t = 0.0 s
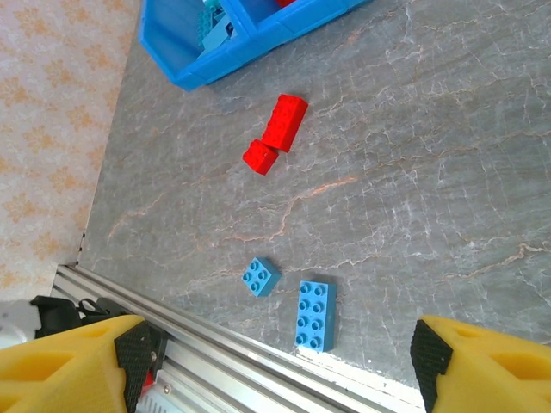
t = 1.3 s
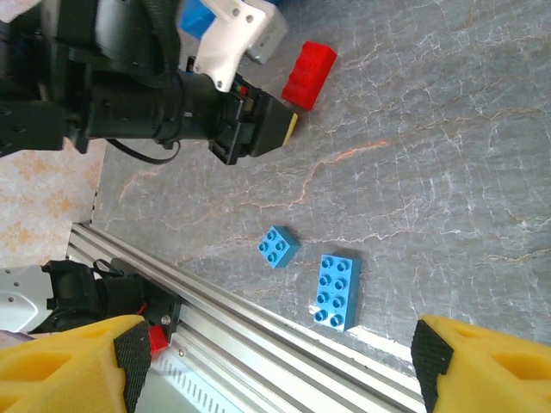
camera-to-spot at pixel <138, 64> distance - 21 centimeters
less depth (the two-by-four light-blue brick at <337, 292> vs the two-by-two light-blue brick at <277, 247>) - the two-by-four light-blue brick
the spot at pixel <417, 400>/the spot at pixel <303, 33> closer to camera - the spot at pixel <417, 400>
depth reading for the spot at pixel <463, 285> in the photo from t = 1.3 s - 25 centimeters
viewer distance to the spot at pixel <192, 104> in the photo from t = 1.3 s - 26 centimeters
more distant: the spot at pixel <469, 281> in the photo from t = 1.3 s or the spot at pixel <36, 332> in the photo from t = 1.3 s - the spot at pixel <36, 332> in the photo from t = 1.3 s
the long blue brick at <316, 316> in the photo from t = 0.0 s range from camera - 32 centimeters
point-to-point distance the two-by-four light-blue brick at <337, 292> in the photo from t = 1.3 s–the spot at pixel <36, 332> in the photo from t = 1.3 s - 35 centimeters
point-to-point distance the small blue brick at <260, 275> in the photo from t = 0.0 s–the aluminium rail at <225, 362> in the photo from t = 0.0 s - 12 centimeters
